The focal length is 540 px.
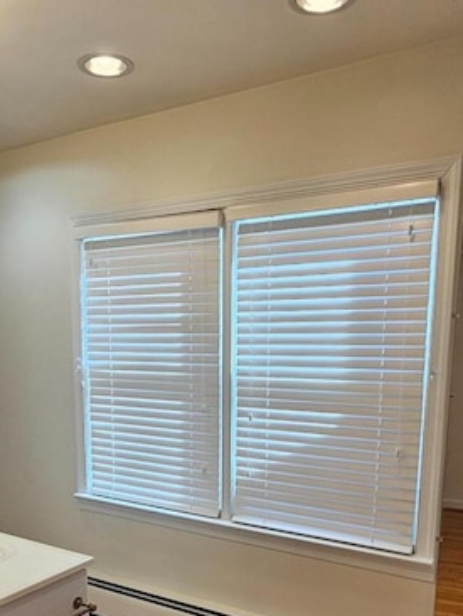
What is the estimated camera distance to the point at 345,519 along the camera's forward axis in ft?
7.02

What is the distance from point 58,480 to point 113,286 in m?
1.15

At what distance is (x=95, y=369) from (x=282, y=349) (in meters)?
1.11

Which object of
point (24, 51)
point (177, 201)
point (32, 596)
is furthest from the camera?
point (177, 201)

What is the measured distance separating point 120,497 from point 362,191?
187 cm

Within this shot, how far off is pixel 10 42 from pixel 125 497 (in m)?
1.97

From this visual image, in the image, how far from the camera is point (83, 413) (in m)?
2.92

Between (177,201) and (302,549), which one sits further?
(177,201)

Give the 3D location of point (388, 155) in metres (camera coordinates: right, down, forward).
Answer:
(0.58, -0.51, 2.22)

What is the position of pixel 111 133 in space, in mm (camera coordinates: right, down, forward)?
(-572, -759, 2903)

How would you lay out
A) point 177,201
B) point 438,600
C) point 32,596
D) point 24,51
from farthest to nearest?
point 177,201 → point 24,51 → point 438,600 → point 32,596

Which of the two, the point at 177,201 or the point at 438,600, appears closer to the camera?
the point at 438,600

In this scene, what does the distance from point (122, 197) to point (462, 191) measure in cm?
153

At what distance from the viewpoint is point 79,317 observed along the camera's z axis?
2.96 metres

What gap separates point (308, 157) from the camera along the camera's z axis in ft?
7.80

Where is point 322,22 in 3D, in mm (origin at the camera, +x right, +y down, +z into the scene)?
(291, -855, 2058)

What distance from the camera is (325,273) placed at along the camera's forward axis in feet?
7.57

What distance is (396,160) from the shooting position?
2206mm

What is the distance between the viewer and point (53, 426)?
3.02 metres

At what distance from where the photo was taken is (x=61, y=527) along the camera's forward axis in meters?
2.95

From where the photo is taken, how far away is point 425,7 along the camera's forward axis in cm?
198

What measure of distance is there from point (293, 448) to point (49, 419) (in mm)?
1506
